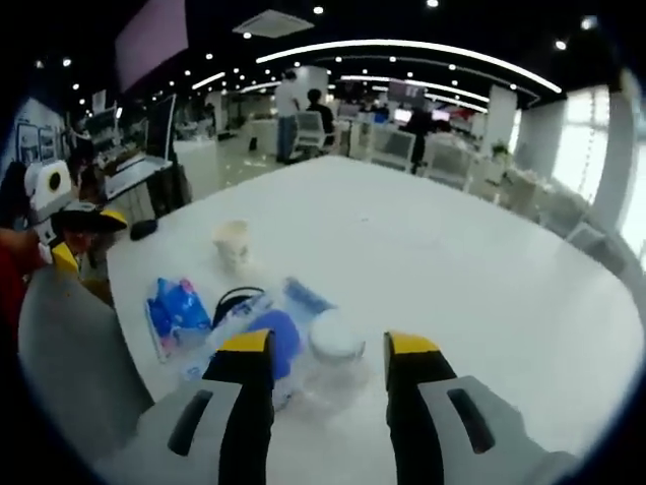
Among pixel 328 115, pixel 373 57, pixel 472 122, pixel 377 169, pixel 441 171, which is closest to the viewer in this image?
pixel 377 169

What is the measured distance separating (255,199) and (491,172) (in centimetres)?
458.1

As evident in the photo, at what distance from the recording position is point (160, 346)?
227 mm

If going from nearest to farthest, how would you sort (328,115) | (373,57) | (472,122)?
(328,115), (373,57), (472,122)

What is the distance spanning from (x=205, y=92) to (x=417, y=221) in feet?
19.687

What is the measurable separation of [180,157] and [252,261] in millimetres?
1803

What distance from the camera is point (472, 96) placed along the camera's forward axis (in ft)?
12.026

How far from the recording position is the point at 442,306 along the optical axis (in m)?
0.326

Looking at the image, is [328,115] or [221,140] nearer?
[328,115]

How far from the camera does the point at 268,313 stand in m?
0.270

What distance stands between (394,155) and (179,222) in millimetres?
2150

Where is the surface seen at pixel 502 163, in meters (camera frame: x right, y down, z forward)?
(2.561, -1.127, 2.132)

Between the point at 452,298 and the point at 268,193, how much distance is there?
0.615 meters

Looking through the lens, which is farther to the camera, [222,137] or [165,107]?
[222,137]

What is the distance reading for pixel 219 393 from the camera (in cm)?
5.1

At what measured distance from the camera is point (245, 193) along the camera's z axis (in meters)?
0.695

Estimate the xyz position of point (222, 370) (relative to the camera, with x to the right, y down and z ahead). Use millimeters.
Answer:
(-38, 49, 65)

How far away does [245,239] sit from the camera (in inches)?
14.28

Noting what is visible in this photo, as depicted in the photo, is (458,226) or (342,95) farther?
(342,95)

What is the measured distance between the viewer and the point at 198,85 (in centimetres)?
368.2

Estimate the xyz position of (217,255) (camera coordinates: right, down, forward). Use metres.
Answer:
(-0.224, 0.029, 0.422)

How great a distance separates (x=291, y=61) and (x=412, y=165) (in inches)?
175.19

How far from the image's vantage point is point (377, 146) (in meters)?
2.205
